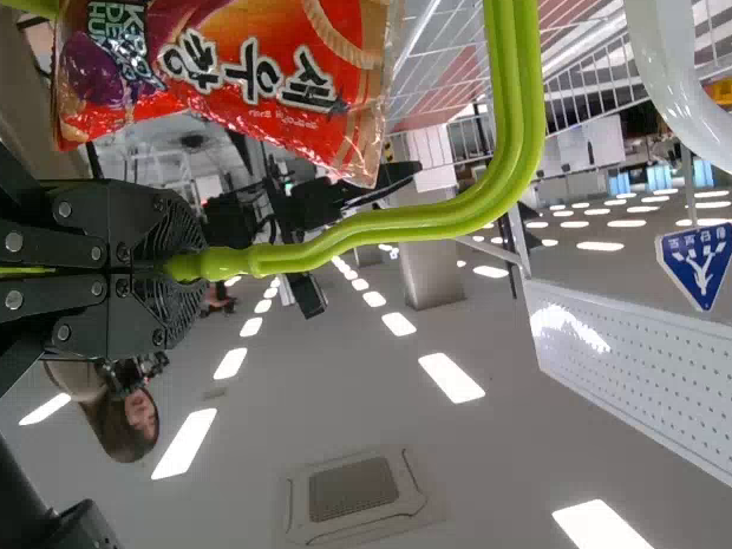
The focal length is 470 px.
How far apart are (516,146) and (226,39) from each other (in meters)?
0.15

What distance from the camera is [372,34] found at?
0.20m

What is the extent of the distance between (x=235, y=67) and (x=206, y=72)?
1.7 cm

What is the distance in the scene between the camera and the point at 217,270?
18.3cm

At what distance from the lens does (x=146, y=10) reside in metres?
0.22

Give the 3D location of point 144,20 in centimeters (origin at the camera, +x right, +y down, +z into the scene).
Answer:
(-10.8, -12.4, 22.1)

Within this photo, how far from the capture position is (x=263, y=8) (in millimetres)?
200

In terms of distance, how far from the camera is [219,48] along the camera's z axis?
21.5 cm

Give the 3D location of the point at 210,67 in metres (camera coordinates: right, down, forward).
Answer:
(-0.075, -0.100, 0.220)

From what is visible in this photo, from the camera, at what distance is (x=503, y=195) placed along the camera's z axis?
0.15m

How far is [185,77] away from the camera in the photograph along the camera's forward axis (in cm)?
22.8

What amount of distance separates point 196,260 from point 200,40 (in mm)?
111

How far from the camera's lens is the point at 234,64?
215 millimetres
